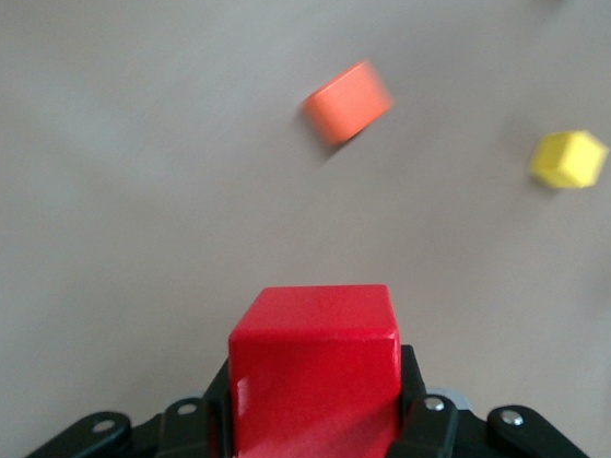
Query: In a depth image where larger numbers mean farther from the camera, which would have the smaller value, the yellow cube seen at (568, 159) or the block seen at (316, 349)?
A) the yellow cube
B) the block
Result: B
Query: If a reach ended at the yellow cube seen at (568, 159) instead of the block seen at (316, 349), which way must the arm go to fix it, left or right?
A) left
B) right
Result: A
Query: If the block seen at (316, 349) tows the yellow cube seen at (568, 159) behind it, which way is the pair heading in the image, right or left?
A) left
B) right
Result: A
